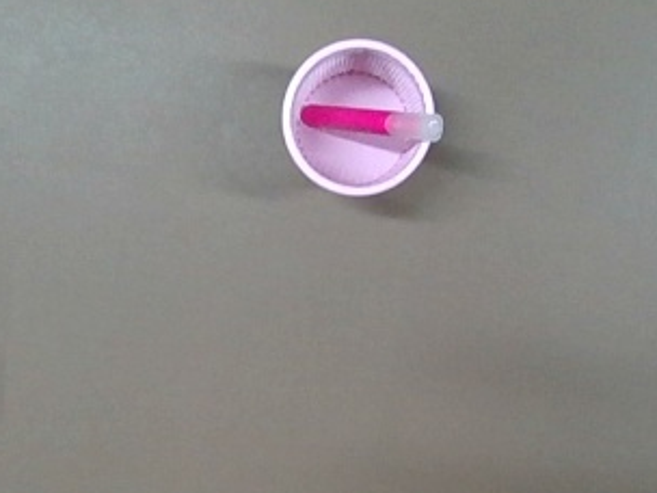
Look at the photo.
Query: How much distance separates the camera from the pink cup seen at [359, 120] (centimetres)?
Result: 53.8 centimetres
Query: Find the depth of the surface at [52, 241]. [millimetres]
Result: 612 millimetres
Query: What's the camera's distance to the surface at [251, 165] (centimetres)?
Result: 60.8 centimetres
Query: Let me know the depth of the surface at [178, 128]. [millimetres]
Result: 607 millimetres
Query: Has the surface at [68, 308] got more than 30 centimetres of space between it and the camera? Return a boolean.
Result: true
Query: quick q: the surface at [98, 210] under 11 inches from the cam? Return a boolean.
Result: false
